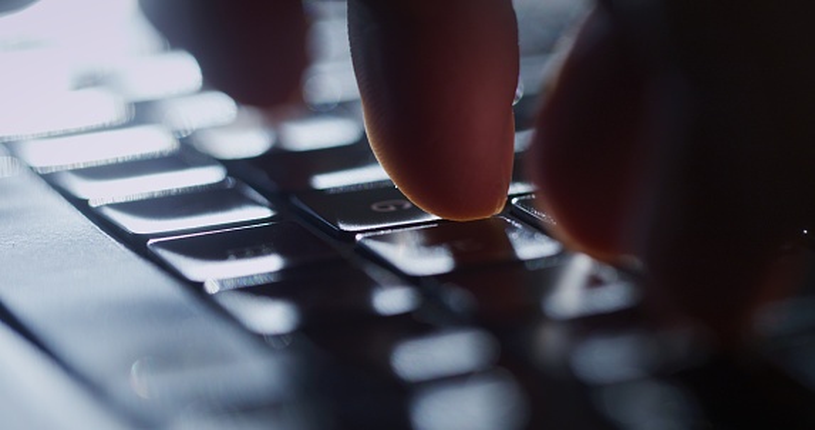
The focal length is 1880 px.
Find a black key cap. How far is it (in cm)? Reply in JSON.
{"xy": [315, 298], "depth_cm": 14.2}
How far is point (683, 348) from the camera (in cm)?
12.6
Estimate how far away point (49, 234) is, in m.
0.160
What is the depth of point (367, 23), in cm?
15.0
